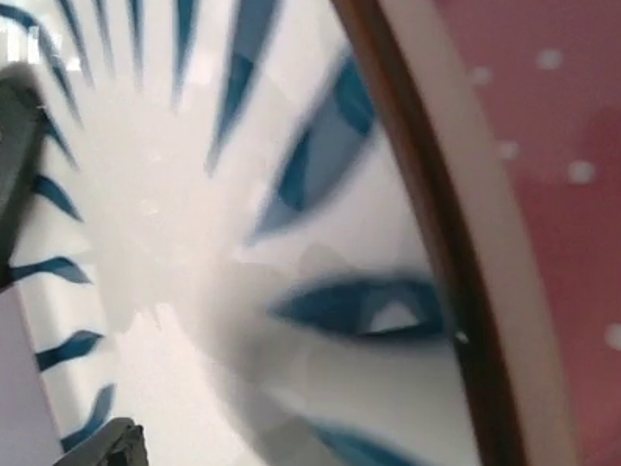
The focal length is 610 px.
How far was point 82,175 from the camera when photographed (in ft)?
0.53

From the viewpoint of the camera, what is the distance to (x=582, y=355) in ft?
0.53

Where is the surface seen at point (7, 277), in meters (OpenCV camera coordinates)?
(-0.100, 0.015, 0.198)

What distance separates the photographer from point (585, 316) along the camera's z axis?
0.16 meters

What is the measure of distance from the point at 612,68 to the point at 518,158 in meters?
0.04

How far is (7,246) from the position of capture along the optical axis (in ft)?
0.61

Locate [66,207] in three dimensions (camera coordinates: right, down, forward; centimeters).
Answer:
(-6.9, -0.7, 17.2)

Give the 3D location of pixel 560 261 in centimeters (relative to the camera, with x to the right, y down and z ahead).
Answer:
(6.8, 0.8, 16.9)

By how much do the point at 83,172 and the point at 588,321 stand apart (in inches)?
5.47

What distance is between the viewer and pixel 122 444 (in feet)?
0.26

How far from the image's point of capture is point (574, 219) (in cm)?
16.7

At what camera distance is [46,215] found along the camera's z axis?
178 mm

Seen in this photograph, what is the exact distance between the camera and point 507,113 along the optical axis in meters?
0.19

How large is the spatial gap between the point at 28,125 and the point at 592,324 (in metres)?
0.16

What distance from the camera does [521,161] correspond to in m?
0.18
